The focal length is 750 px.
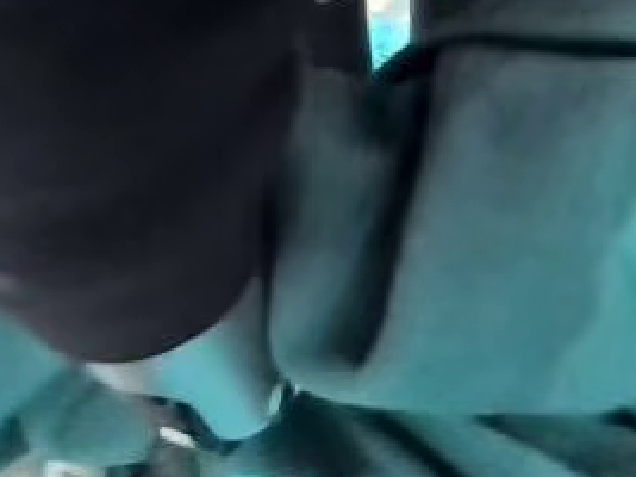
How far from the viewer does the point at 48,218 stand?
0.243 feet

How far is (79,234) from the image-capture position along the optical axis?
3.03 inches

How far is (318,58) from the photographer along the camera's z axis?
0.117 meters

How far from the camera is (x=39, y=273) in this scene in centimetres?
8.1

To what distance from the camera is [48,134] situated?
6.5 cm

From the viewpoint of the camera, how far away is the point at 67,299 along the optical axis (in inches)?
3.32

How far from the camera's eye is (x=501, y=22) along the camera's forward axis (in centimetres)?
9.0

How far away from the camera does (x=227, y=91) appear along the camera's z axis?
73 millimetres
